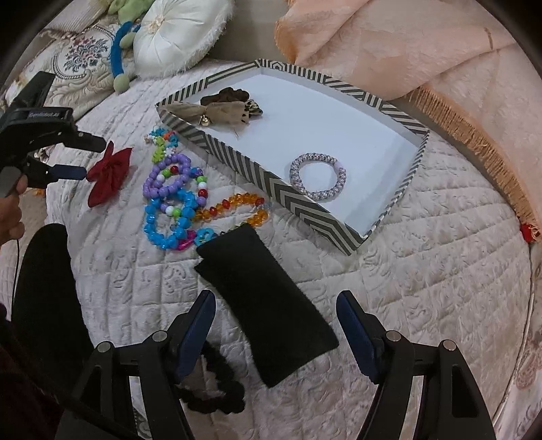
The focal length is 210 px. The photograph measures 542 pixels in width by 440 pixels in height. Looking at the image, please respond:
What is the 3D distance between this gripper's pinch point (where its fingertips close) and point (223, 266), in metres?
0.041

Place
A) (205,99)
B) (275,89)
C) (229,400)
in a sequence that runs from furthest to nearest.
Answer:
(275,89) > (205,99) > (229,400)

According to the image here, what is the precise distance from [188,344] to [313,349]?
0.074 meters

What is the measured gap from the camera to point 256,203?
0.590 feet

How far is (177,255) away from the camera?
6.42 inches

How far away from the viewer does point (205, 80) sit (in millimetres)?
257

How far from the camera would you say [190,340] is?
7.6 centimetres

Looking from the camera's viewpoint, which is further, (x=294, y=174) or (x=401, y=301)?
(x=294, y=174)

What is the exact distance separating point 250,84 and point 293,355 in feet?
1.298

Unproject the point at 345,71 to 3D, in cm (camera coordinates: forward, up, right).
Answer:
(27.9, 31.5, 13.5)

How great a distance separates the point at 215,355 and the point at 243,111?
9.83 inches

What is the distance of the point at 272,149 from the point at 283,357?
7.83 inches

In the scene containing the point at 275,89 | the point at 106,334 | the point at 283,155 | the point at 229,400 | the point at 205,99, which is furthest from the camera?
the point at 275,89

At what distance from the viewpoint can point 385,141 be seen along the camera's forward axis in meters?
0.226

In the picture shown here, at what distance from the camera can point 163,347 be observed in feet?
0.216

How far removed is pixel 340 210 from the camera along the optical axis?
0.589 ft

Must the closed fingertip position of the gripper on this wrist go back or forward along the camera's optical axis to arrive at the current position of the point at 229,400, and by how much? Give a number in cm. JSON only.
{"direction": "back", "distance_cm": 2.4}

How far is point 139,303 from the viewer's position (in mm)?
145

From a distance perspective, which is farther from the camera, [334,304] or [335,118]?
[335,118]

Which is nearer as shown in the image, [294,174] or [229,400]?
[229,400]

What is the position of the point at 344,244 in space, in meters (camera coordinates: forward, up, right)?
(0.153, -0.003, 0.055)

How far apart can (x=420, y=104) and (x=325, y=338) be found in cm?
38.7

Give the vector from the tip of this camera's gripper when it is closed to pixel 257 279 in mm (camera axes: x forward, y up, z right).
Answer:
(2, 12, -11)

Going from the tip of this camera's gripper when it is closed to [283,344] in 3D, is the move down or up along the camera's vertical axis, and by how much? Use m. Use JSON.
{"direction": "down", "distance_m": 0.025}

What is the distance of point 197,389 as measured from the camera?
0.383 ft

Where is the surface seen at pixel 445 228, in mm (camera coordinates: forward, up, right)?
(174, 13, 193)

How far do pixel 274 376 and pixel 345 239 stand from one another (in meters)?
0.106
